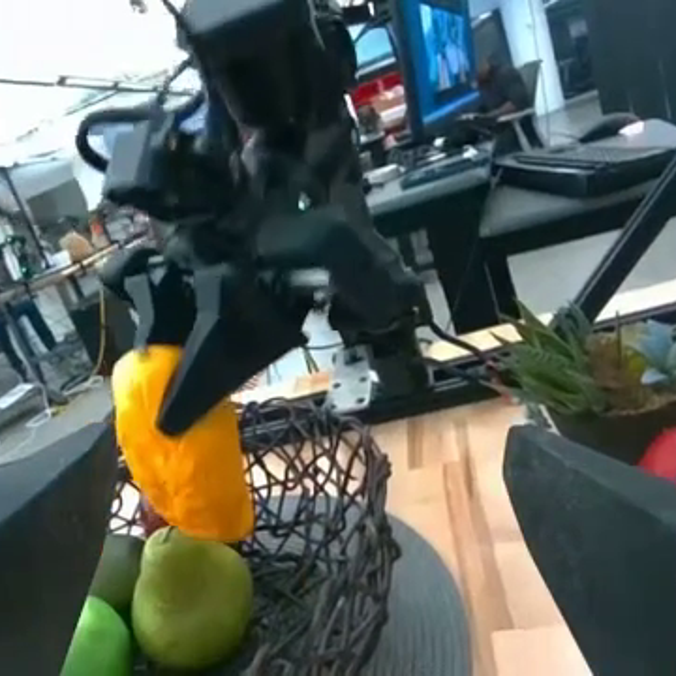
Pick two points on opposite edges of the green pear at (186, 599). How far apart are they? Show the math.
Physical span ≈ 7.2 cm
Opposite edges: (134, 589), (250, 613)
Apparent span = √((250 − 134)² + (613 − 589)²) = 118 px
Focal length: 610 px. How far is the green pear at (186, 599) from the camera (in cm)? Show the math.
Depth = focal length × physical span ÷ apparent span = 610 × 7.2 ÷ 118 = 37.2 cm
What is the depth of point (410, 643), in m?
0.346
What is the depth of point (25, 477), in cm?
8.1
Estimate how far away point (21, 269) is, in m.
4.023
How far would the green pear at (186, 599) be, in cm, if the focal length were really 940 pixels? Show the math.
Depth = focal length × physical span ÷ apparent span = 940 × 7.2 ÷ 118 = 57.4 cm
